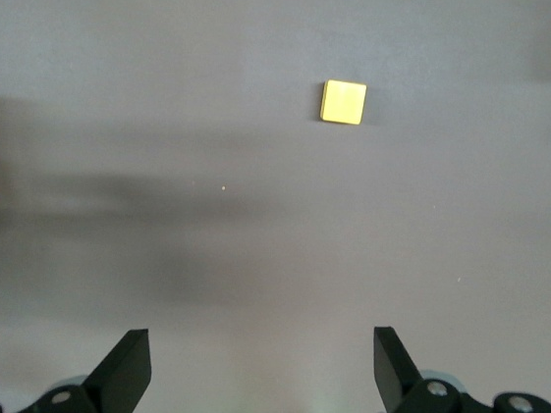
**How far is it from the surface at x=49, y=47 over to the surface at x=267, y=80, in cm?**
30.1

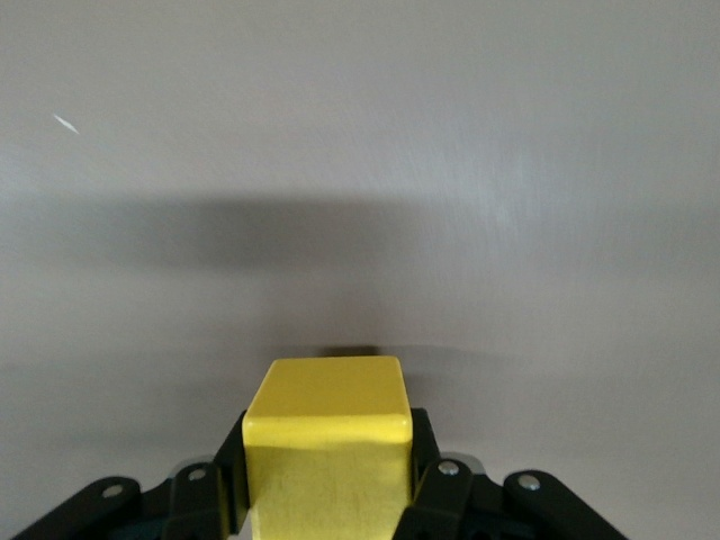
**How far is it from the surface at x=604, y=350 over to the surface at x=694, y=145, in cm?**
9.4

